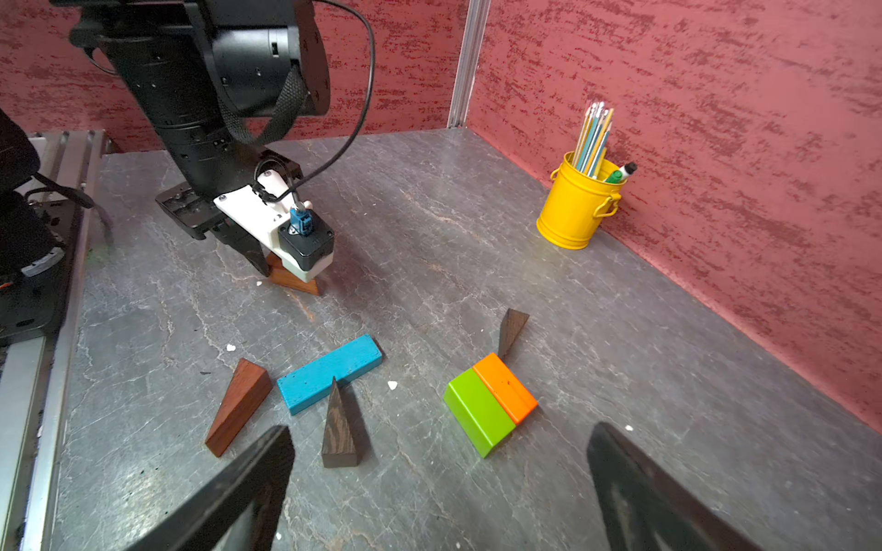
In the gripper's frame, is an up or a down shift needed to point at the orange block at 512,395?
It's down.

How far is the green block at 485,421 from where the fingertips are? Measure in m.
0.186 metres away.

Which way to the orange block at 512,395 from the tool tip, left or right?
Right, as far as I can tell.

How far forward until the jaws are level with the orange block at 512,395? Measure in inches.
Roughly 5.6 inches ahead of the tips.

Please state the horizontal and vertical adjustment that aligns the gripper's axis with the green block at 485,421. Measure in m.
Move 0.040 metres right and 0.137 metres down.

